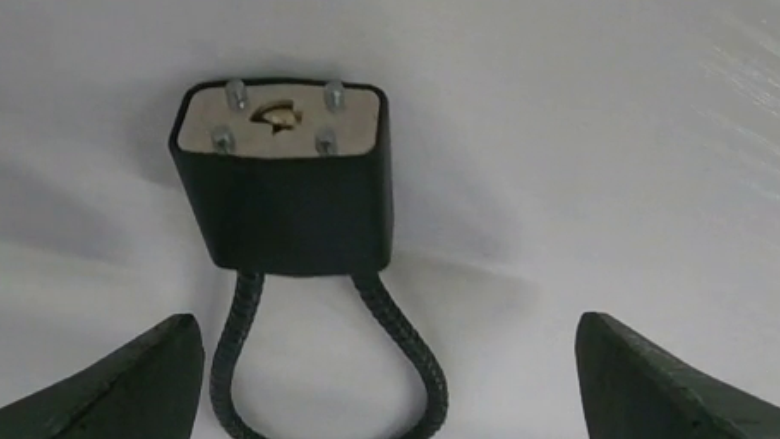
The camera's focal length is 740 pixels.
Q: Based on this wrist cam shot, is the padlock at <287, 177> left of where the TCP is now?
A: yes
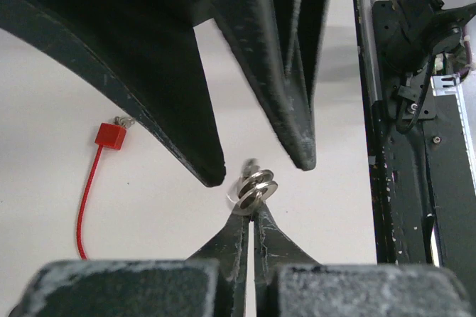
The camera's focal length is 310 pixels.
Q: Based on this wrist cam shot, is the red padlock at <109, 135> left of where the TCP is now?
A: yes
